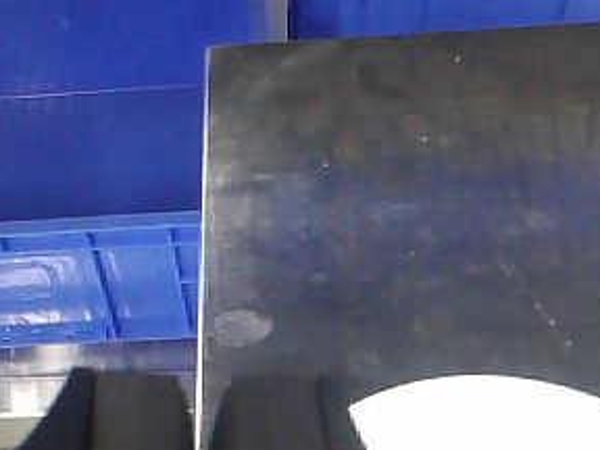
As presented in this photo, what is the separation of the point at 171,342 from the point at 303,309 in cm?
49.5

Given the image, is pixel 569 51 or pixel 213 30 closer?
pixel 569 51

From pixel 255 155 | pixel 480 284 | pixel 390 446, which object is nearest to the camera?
pixel 390 446

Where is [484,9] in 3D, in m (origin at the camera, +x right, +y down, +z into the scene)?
(0.153, -0.182, 0.892)

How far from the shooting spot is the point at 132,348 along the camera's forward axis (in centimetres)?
90.0

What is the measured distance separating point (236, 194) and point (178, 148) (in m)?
0.59

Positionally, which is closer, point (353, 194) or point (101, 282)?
point (353, 194)

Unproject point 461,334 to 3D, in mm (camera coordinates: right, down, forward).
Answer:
(63, 43, 418)

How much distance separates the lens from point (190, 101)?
1.08 m

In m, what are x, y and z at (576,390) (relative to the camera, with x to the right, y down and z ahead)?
(0.101, 0.062, 0.402)

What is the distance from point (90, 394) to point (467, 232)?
0.36 m

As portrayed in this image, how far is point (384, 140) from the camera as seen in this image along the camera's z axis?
1.586 ft

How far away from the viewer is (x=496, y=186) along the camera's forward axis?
464 mm

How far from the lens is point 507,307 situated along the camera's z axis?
1.395 feet

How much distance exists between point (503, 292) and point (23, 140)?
747mm

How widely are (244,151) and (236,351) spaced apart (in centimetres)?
10.9

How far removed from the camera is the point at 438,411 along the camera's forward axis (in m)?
0.36

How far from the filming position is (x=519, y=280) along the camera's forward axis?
0.43m

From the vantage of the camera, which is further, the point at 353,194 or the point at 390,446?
the point at 353,194

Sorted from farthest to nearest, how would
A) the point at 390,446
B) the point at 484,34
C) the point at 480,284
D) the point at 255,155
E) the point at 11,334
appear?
the point at 11,334, the point at 484,34, the point at 255,155, the point at 480,284, the point at 390,446

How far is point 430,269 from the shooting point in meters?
0.44

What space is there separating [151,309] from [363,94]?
0.42 metres

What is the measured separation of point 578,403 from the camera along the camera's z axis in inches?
14.65
